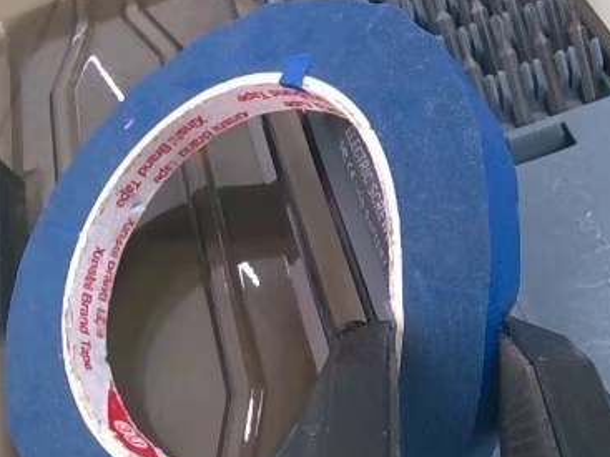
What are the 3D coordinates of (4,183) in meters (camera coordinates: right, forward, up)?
(-0.079, 0.185, 0.011)

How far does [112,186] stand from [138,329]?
33 millimetres

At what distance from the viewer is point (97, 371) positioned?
0.461 feet

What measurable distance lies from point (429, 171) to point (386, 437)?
0.05m

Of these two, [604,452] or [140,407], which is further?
[140,407]

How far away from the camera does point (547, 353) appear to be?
0.08 m

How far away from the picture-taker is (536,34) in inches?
5.88

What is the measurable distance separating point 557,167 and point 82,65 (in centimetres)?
14.8

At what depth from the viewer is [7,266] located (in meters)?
0.17

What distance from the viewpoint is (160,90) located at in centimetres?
15.2

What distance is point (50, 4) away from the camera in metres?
0.23

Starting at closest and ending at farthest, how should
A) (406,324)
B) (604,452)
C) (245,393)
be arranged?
(604,452), (406,324), (245,393)

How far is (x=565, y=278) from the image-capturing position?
0.12 metres

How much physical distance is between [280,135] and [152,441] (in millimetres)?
75

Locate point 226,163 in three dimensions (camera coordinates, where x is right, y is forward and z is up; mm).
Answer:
(-19, 172, 16)

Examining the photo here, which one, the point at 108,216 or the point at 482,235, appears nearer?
the point at 482,235

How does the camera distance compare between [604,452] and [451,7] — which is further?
[451,7]

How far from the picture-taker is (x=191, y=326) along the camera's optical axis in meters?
0.15

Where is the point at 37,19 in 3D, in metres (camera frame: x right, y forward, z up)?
(-0.084, 0.225, 0.066)

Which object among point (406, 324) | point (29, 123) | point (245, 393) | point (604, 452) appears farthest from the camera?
point (29, 123)

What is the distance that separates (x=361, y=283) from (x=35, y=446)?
0.232 feet

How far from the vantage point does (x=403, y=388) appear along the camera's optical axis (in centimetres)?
9.0

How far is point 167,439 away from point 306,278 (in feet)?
0.15
